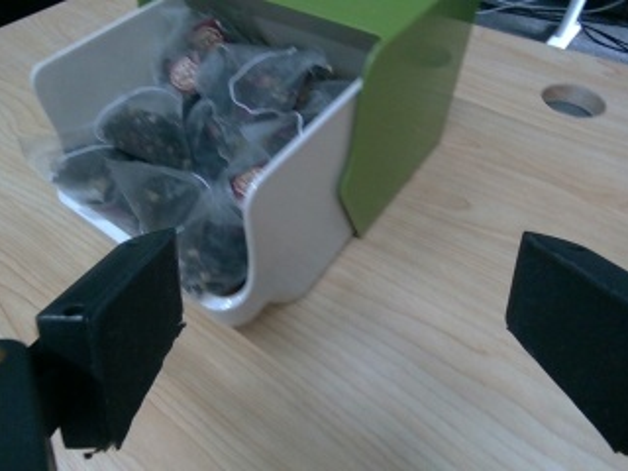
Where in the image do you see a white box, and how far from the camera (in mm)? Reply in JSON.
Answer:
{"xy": [293, 220], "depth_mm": 179}

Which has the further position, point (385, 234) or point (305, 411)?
point (385, 234)

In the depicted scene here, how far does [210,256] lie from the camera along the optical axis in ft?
0.573

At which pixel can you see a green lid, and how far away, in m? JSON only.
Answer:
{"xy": [401, 99], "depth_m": 0.211}

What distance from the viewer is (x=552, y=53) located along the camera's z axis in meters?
0.412

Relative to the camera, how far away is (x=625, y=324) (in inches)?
2.65

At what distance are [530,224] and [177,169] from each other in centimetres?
21.9

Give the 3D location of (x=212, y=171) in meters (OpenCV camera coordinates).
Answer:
(-0.052, -0.033, 0.218)

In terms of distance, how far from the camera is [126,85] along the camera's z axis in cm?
22.8

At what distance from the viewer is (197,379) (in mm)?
213

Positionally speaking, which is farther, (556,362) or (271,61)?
(271,61)

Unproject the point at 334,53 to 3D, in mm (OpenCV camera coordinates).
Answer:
(11, -95, 223)

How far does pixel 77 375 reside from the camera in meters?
0.063

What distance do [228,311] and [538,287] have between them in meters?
0.123

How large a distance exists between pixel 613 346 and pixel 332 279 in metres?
0.185

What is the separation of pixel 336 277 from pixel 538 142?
0.200m

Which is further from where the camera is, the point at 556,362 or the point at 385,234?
the point at 385,234

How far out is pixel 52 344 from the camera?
0.062m

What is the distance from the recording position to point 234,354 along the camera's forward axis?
0.222m
